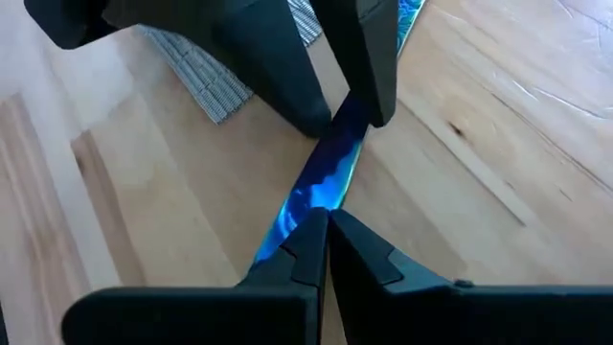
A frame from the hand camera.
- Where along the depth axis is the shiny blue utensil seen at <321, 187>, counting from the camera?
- Along the camera's viewing axis, the shiny blue utensil seen at <321, 187> is 11.3 cm out.
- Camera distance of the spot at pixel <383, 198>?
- Along the camera's viewing axis, the spot at pixel <383, 198> is 11.0 cm out.
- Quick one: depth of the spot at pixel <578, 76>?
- The spot at pixel <578, 76> has a depth from the camera of 10.2 cm.
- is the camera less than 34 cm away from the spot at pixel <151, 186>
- yes
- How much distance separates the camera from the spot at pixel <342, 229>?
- The image puts the spot at pixel <342, 229> at a depth of 8.7 cm.
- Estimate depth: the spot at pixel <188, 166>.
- The spot at pixel <188, 166> sits 13.6 cm from the camera.
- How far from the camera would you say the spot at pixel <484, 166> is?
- The image puts the spot at pixel <484, 166> at a depth of 10.3 cm.
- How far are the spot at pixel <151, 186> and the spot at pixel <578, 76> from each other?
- Taking depth into account, the spot at pixel <151, 186> and the spot at pixel <578, 76> are 16.7 cm apart.
